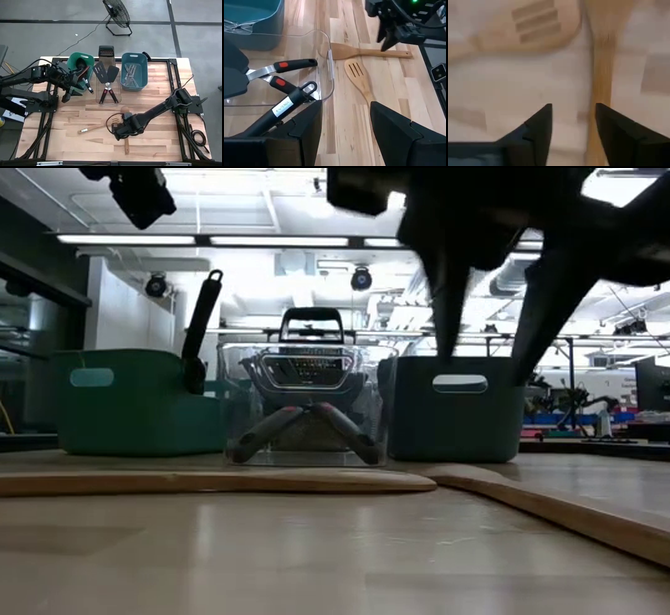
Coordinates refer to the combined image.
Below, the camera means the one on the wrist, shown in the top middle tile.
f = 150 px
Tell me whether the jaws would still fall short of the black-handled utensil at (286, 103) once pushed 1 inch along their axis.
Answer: yep
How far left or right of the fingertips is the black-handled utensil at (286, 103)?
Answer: left by 2.6 inches
